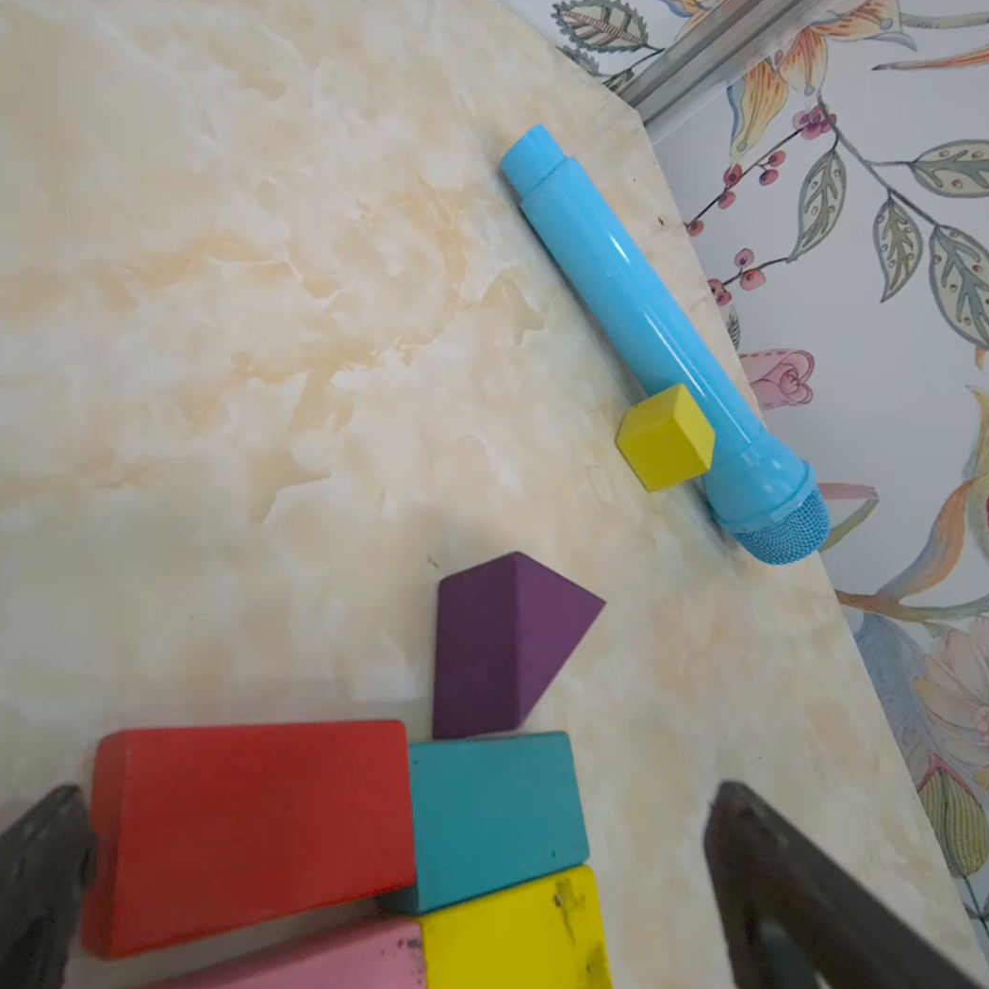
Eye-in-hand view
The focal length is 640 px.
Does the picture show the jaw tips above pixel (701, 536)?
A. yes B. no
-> B
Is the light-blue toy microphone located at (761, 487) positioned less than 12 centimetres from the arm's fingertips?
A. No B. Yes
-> A
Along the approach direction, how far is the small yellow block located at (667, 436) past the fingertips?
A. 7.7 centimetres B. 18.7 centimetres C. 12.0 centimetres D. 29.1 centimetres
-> B
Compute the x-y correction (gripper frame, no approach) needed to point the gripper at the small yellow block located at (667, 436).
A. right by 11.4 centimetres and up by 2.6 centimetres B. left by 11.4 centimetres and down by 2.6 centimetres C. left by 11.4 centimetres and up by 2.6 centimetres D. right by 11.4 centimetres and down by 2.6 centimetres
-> D
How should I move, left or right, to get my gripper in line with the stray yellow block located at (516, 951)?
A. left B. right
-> B
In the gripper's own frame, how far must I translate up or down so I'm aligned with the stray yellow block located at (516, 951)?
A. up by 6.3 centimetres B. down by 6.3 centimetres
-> B
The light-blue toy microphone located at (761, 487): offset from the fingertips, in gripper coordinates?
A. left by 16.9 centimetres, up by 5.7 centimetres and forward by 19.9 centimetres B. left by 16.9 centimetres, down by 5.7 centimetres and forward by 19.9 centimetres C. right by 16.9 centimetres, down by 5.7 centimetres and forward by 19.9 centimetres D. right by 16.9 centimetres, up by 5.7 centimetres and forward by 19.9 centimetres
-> C
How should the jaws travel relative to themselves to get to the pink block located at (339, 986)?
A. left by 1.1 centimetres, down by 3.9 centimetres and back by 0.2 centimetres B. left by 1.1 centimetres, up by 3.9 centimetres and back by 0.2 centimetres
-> A
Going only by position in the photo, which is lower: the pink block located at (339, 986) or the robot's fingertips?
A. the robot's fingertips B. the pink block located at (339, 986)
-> B
